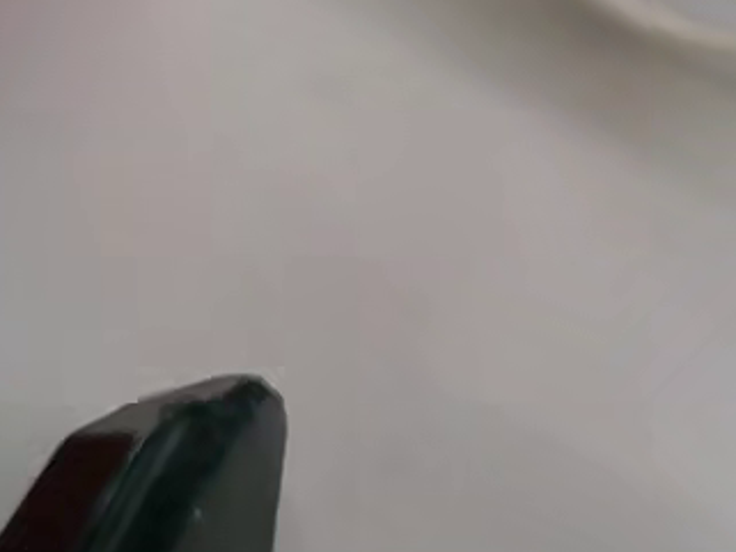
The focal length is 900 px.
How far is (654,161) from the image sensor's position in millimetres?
155

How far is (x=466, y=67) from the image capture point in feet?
0.511

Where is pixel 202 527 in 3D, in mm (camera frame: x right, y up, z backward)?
(-13, -20, -72)

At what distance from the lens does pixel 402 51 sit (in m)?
0.155

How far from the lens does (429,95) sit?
153mm

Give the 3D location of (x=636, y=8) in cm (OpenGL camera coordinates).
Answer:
(4.9, 4.9, -16.3)

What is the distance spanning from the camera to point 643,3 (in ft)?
0.533

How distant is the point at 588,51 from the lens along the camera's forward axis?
160 mm

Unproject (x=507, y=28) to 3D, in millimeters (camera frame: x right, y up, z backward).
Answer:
(24, 43, -158)

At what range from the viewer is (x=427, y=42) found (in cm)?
15.6

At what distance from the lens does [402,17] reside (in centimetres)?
15.7

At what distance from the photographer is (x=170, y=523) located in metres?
0.067
